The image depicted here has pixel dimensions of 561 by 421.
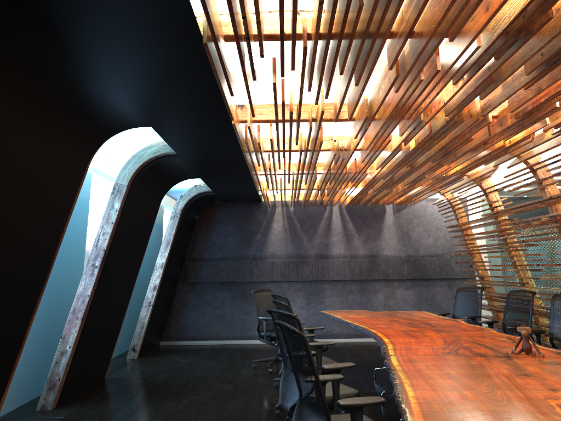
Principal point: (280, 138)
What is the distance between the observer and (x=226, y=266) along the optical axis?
1081 centimetres

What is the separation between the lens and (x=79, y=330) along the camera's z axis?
232 inches

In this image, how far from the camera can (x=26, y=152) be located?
3.88 meters

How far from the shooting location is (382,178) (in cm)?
752

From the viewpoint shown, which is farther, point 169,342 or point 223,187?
point 169,342

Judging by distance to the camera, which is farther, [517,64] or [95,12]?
[517,64]

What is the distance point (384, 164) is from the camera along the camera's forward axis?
258 inches

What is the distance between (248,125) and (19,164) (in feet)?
6.54

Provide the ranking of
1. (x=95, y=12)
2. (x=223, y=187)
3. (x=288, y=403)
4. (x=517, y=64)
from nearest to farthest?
1. (x=95, y=12)
2. (x=517, y=64)
3. (x=288, y=403)
4. (x=223, y=187)

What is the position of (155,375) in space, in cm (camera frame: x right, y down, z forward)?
(-192, 366, 742)

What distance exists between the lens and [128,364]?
832cm

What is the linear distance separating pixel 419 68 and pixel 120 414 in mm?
4996

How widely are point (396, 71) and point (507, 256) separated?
5214mm

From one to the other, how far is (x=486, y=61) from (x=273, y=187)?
5.60m

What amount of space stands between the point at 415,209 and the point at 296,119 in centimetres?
718

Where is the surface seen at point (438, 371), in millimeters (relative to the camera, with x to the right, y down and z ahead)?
(1156, 1713, 3525)

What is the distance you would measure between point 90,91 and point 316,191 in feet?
19.4

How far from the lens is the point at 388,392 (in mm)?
5727

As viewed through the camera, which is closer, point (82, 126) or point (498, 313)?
point (82, 126)

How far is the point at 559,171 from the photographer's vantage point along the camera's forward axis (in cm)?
789

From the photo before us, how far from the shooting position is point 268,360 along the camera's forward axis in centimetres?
785

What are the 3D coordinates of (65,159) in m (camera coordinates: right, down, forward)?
(-2.02, 0.20, 4.51)

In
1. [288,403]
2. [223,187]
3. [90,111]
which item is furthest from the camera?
[223,187]
